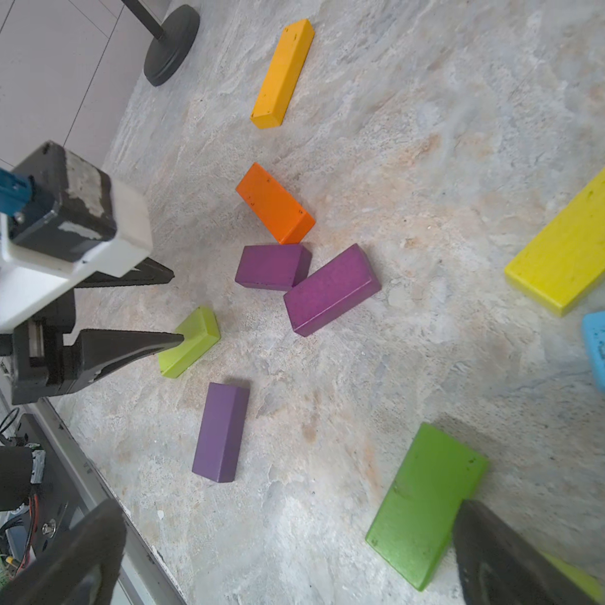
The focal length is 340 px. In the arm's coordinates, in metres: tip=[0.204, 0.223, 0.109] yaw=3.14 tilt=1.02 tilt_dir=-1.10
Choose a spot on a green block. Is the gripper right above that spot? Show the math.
Green block: pixel (422, 503)
Going straight down, the gripper lands at: (400, 498)
Gap right in the picture ≈ 0.009 m
Gap up in the picture ≈ -0.001 m
Picture right, in the arm's axes = (cos(yaw), sin(yaw)) = (cos(3.14), sin(3.14)) = (-1.000, 0.002)
Picture up, in the arm's axes = (-sin(yaw), cos(yaw)) = (-0.002, -1.000)
Move = gap right × picture right + gap up × picture up = 0.009 × (-1.000, 0.002) + (-0.001) × (-0.002, -1.000) = (-0.009, 0.001) m
Target = tip + move = (0.204, 0.223) + (-0.009, 0.001) = (0.195, 0.224) m
Distance to move = √((-0.009)² + 0.001²) = 0.009 m
Lined up (within 0.02 m)? 0.009 < 0.02, so yes
